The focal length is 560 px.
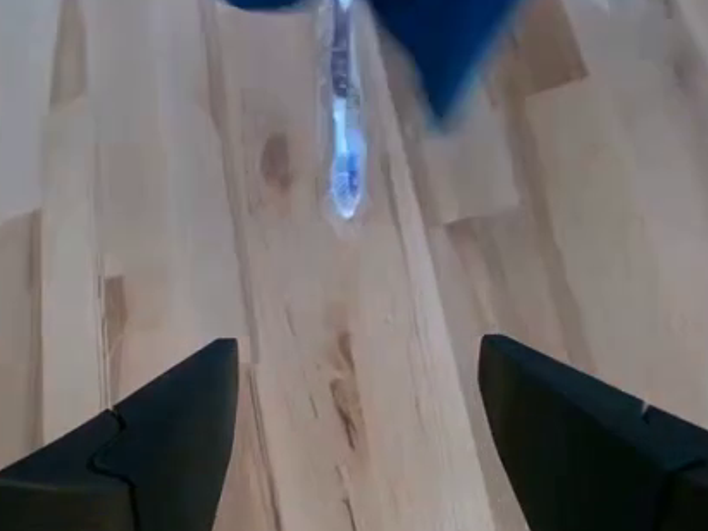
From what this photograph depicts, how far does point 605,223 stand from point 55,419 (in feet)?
0.945

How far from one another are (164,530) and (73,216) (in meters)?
0.299

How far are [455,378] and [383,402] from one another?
33mm

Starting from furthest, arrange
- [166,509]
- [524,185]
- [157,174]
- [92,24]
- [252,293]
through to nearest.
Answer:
[92,24]
[157,174]
[252,293]
[524,185]
[166,509]

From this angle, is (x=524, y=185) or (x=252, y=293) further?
(x=252, y=293)

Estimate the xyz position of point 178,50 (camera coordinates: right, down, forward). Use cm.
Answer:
(-10.7, -13.0, 32.9)

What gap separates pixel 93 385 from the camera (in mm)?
288

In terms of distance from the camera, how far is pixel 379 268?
0.860 feet

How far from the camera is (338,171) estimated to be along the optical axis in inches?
11.03

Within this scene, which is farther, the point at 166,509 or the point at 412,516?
the point at 412,516

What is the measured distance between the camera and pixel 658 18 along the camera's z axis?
0.840ft

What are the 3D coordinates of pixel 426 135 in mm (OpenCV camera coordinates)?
(34, -63, 272)

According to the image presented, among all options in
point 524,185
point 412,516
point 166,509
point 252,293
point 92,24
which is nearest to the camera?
point 166,509

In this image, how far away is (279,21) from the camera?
31.4 centimetres

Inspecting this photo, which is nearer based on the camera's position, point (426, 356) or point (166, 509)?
point (166, 509)

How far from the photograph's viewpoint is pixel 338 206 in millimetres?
276

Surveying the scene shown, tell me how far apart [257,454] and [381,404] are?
63 mm

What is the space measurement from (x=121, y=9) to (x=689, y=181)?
1.111 ft

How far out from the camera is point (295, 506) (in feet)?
0.806

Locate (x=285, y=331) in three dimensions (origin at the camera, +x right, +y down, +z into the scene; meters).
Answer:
(-0.034, 0.032, 0.267)

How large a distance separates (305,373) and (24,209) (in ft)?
0.701

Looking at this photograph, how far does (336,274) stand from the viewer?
0.876ft

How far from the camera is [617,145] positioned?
0.812 ft
